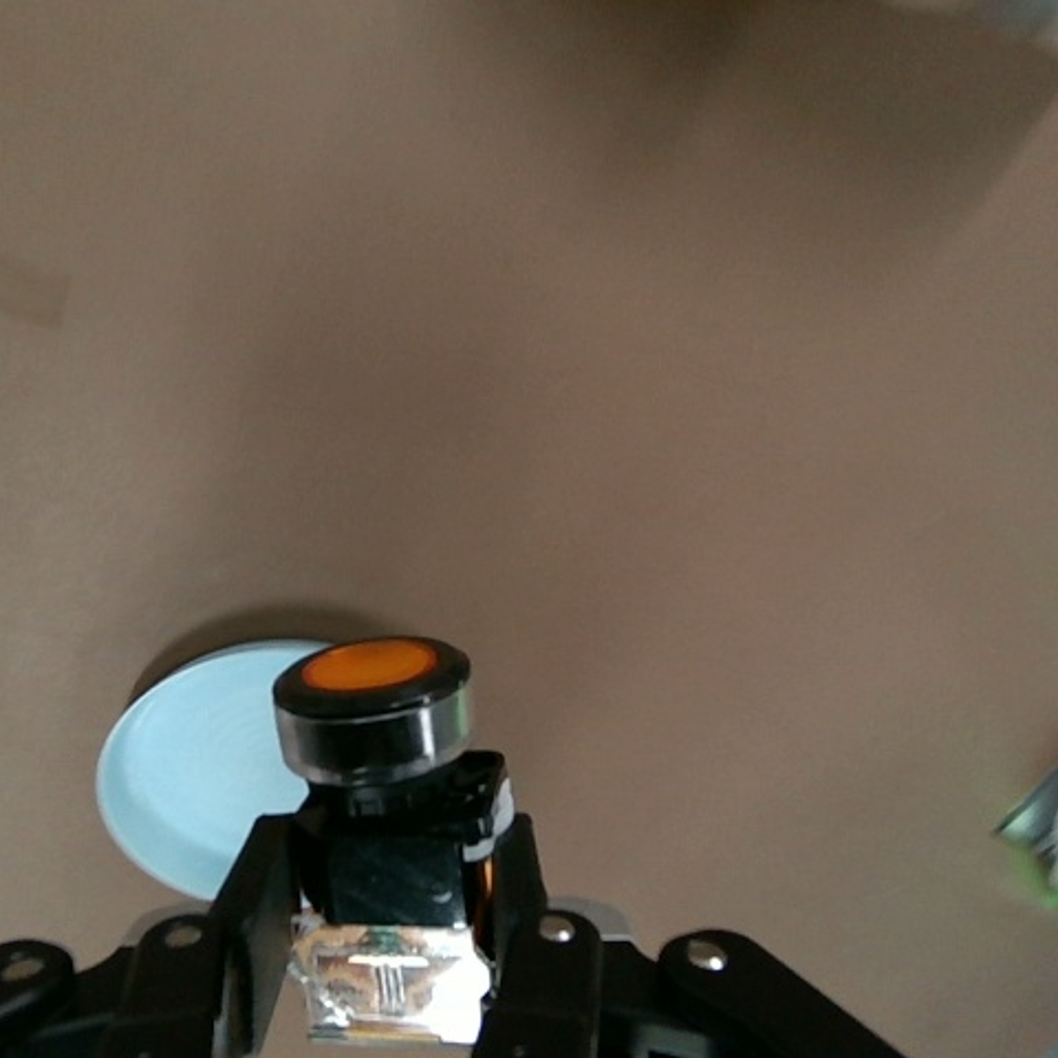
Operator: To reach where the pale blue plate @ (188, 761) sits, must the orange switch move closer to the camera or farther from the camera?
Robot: farther
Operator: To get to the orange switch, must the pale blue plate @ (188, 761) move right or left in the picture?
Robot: right
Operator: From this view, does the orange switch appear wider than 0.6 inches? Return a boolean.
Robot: true
